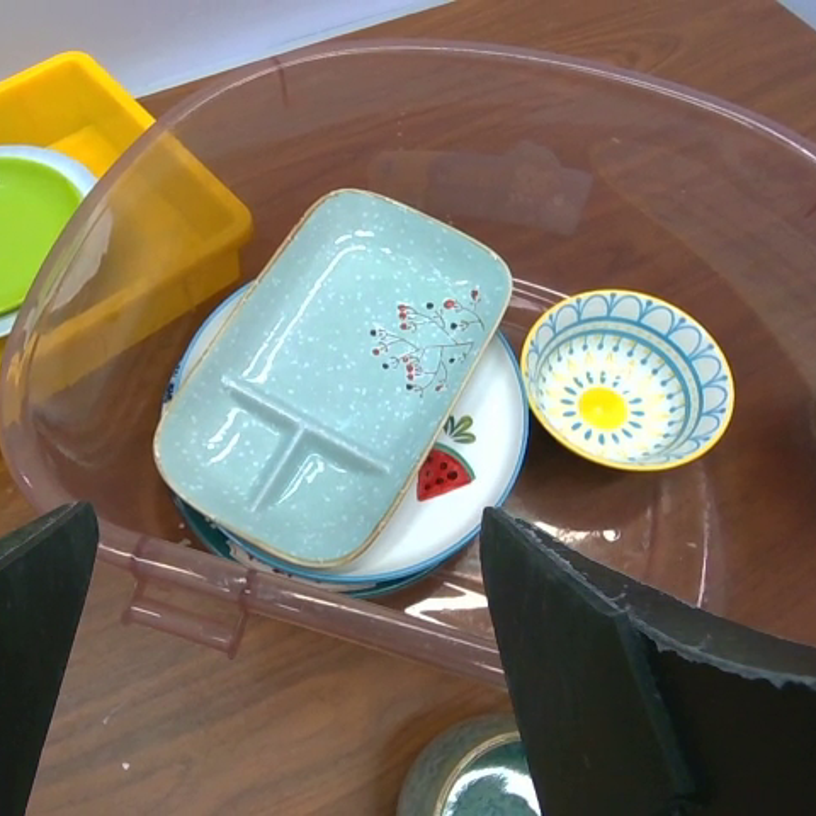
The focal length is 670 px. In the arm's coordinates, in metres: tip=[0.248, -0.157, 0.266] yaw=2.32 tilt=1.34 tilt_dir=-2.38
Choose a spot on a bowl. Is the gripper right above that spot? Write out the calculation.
Bowl: at (629, 383)
Spot straight below the gripper: (305, 615)
Gap right in the image ≈ 0.206 m
Gap up in the image ≈ 0.177 m
Image right, in the arm's axes = (cos(yaw), sin(yaw)) = (cos(2.32), sin(2.32)) = (-0.681, 0.732)
Image up, in the arm's axes = (-sin(yaw), cos(yaw)) = (-0.732, -0.681)
Move = gap right * image right + gap up * image up = 0.206 * (-0.681, 0.732) + 0.177 * (-0.732, -0.681) = (-0.270, 0.030) m
New position = tip + move = (0.248, -0.157) + (-0.270, 0.030) = (-0.022, -0.127) m
Length of the move = sqrt((-0.270)^2 + 0.030^2) = 0.272 m
Lined up (within 0.02 m)? 0.272 >= 0.02, so no
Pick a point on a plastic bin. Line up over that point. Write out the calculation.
Plastic bin: at (604, 177)
Spot straight below the gripper: (305, 615)
Gap right in the image ≈ 0.178 m
Gap up in the image ≈ 0.273 m
Image right, in the arm's axes = (cos(yaw), sin(yaw)) = (cos(2.32), sin(2.32)) = (-0.681, 0.732)
Image up, in the arm's axes = (-sin(yaw), cos(yaw)) = (-0.732, -0.681)
Move = gap right * image right + gap up * image up = 0.178 * (-0.681, 0.732) + 0.273 * (-0.732, -0.681) = (-0.321, -0.056) m
New position = tip + move = (0.248, -0.157) + (-0.321, -0.056) = (-0.073, -0.213) m
Length of the move = sqrt((-0.321)^2 + (-0.056)^2) = 0.326 m
Lined up to begin with (within 0.02 m)? 0.326 >= 0.02, so no
